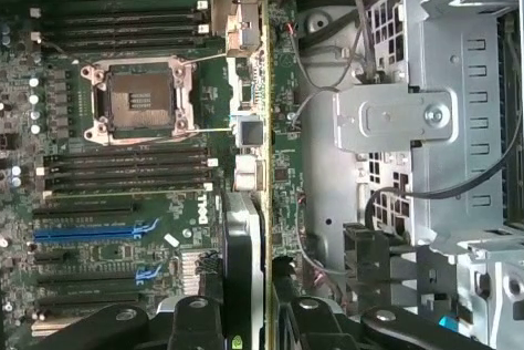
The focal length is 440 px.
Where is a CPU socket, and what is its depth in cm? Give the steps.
Location: (142, 104)
Endpoints: (92, 103), (189, 98)
Size in pixels = sqrt((189 - 92)^2 + (103 - 98)^2) = 97 px
Physical size ≈ 8.7 cm
Depth = focal length * physical size / size in pixels = 440 * 8.7 / 97 = 39.5 cm
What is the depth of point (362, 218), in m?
0.42
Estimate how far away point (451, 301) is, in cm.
31.5
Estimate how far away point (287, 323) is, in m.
0.11
